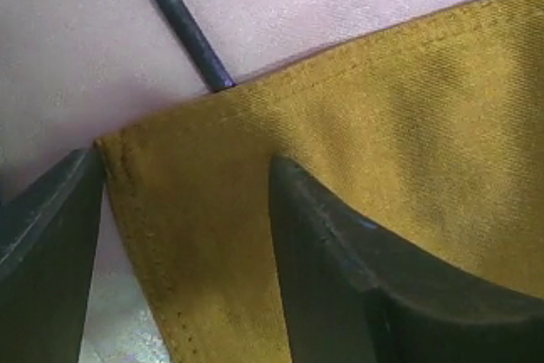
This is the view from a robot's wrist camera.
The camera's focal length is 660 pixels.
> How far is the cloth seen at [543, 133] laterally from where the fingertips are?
84 millimetres to the right
